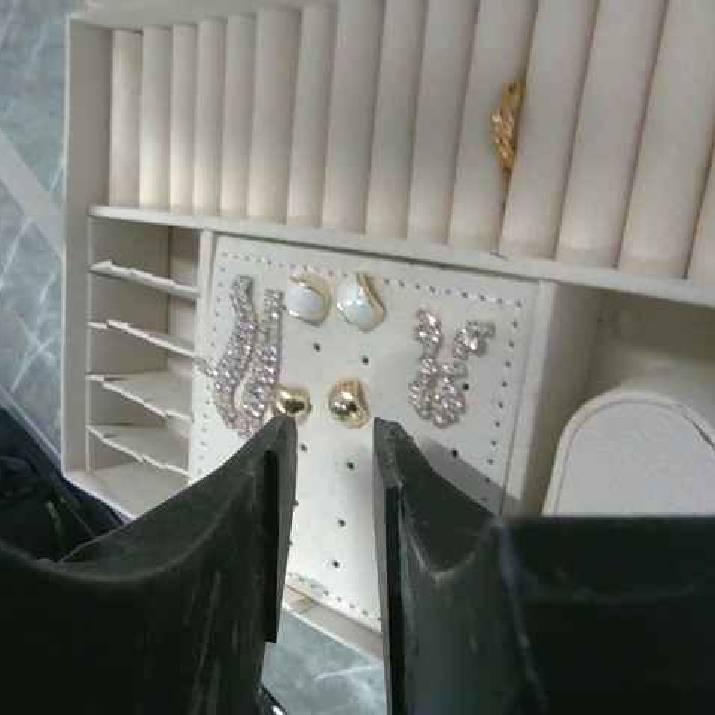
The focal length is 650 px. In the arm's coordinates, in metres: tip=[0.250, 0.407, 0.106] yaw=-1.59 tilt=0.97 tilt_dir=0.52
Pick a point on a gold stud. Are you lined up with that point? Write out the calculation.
Gold stud: pixel (288, 395)
Going straight down, the gripper lands at: (379, 423)
Error right in the picture ~ -0.029 m
Error up in the picture ~ 0.005 m
Picture right, in the arm's axes = (cos(yaw), sin(yaw)) = (cos(-1.59), sin(-1.59)) = (-0.019, -1.000)
Picture up, in the arm's axes = (-sin(yaw), cos(yaw)) = (1.000, -0.019)
Move = error right * picture right + error up * picture up = -0.029 * (-0.019, -1.000) + 0.005 * (1.000, -0.019) = (0.006, 0.029) m
Target = tip + move = (0.250, 0.407) + (0.006, 0.029) = (0.256, 0.436) m
Length of the move = sqrt(0.006**2 + 0.029**2) = 0.030 m
Lined up (within 0.02 m)? 0.030 >= 0.02, so no
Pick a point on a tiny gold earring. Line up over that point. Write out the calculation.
Tiny gold earring: pixel (349, 410)
Going straight down, the gripper lands at: (379, 423)
Error right in the picture ~ -0.010 m
Error up in the picture ~ 0.003 m
Picture right, in the arm's axes = (cos(yaw), sin(yaw)) = (cos(-1.59), sin(-1.59)) = (-0.019, -1.000)
Picture up, in the arm's axes = (-sin(yaw), cos(yaw)) = (1.000, -0.019)
Move = error right * picture right + error up * picture up = -0.010 * (-0.019, -1.000) + 0.003 * (1.000, -0.019) = (0.003, 0.010) m
Target = tip + move = (0.250, 0.407) + (0.003, 0.010) = (0.253, 0.417) m
Length of the move = sqrt(0.003**2 + 0.010**2) = 0.010 m
Lined up before the move (within 0.02 m)? 0.010 < 0.02, so yes
